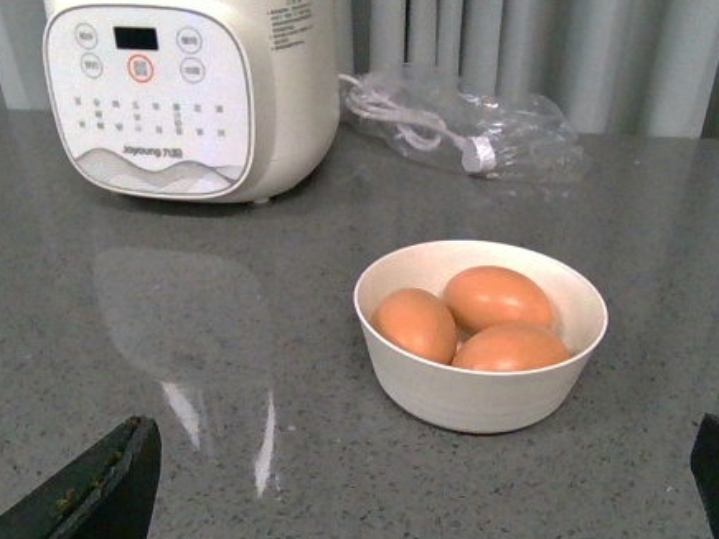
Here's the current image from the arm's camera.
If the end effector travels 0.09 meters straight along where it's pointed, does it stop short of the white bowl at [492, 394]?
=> yes
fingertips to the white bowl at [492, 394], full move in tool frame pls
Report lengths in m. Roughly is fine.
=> Go 0.05 meters to the right, 0.11 meters down and 0.14 meters forward.
